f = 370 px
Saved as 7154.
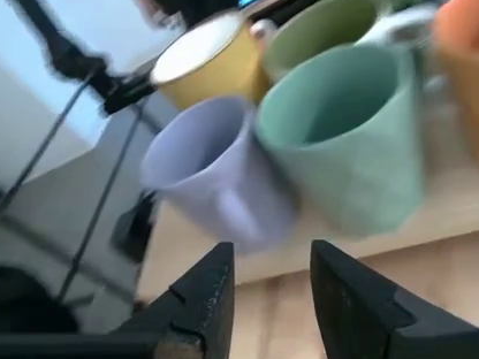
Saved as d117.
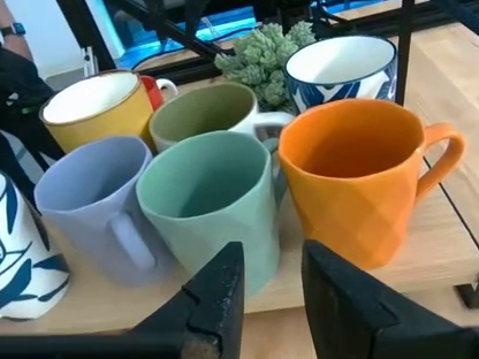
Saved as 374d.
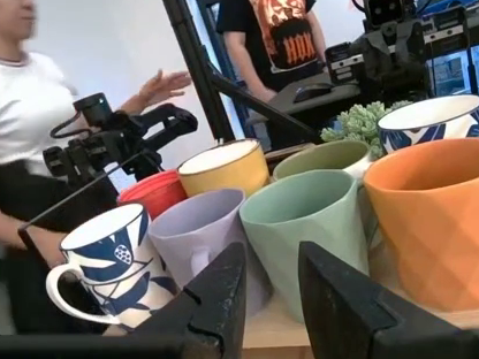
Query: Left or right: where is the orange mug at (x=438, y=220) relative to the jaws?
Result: right
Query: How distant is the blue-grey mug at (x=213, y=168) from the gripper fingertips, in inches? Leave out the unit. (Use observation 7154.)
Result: 5
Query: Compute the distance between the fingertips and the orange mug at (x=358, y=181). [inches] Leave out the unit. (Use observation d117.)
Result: 4
